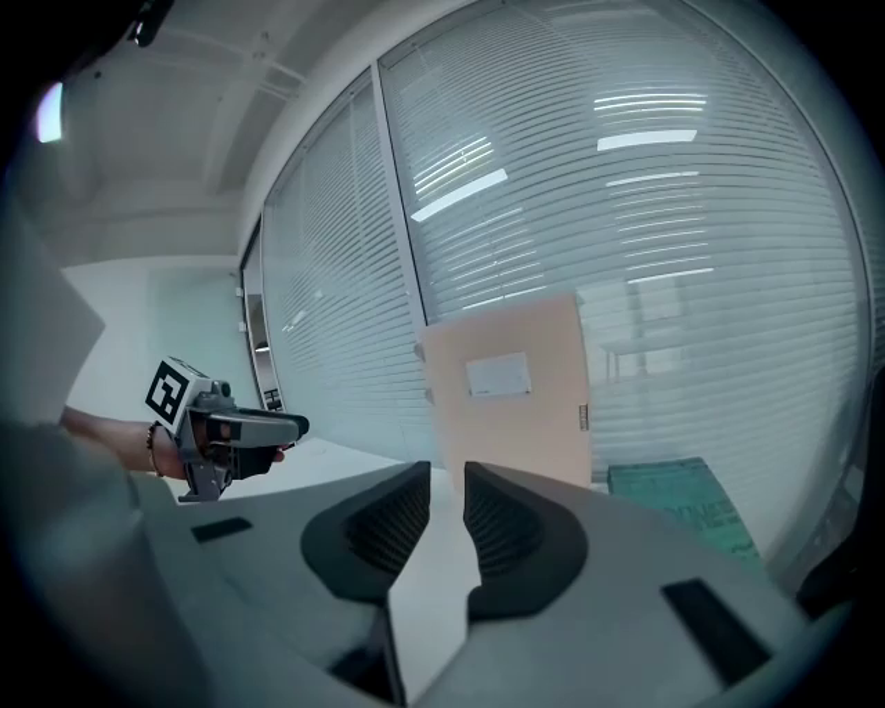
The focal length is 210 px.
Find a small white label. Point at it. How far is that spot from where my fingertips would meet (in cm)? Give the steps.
Where the fingertips would meet: at (430, 453), depth ≈ 10.7 cm
Small white label: at (498, 375), depth ≈ 28.0 cm
Forward = object depth - fingertip depth = 28.0 - 10.7 = 17.3 cm
Right of the fingertips ≈ 8.2 cm
Down from the fingertips ≈ -2.5 cm
Straight-line distance = √(forward² + right² + down²) = √(17.3² + 8.2² + (-2.5)²) = 19.3 cm
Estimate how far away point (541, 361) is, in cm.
24.8
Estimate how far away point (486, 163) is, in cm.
31.4
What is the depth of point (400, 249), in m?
0.42
